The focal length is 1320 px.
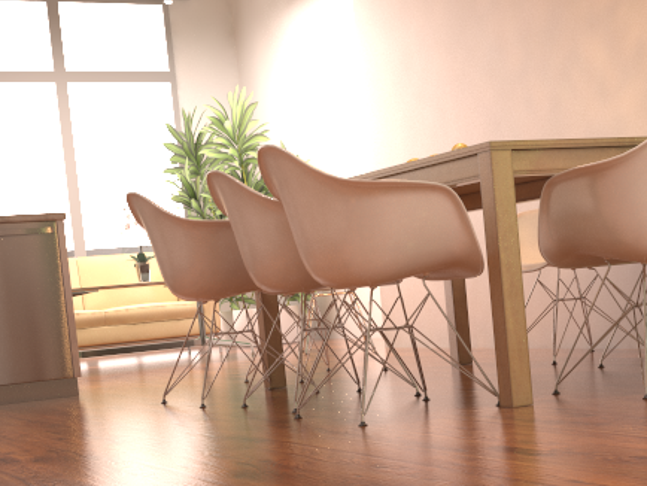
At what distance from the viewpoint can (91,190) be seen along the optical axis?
11966mm

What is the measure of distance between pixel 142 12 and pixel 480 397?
852cm

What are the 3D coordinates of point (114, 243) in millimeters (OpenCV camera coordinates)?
(-1833, 24, 12002)

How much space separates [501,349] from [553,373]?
1216mm

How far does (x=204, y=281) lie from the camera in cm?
525

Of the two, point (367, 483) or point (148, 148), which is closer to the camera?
point (367, 483)

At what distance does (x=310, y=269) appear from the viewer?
4.15 m

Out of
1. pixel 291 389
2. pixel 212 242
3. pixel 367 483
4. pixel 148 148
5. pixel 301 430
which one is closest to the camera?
pixel 367 483

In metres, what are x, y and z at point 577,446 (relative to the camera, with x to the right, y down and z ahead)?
(0.58, 0.46, 2.95)

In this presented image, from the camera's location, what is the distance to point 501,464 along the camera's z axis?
279 centimetres

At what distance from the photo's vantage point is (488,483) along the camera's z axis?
255 cm

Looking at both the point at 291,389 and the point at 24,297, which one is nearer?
the point at 291,389

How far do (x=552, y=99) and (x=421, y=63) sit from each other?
1.40m

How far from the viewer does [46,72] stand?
1188 centimetres

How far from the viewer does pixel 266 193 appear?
37.2 feet

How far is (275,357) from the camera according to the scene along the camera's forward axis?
17.6 feet

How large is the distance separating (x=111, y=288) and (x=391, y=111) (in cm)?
214

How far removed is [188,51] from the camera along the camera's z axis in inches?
489

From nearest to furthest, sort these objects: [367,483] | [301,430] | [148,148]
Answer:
1. [367,483]
2. [301,430]
3. [148,148]

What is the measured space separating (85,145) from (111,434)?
7835 millimetres

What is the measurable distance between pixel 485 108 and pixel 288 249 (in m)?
2.94

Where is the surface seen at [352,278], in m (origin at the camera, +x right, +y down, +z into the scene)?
(0.09, 0.11, 4.02)

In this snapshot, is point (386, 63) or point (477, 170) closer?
point (477, 170)
